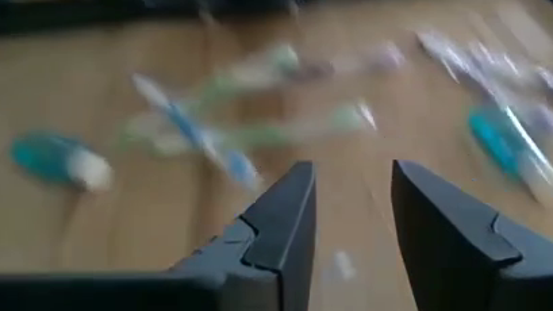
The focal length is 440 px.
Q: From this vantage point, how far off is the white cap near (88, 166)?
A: 0.336 m
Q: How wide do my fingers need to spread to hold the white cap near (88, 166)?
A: 0.035 m
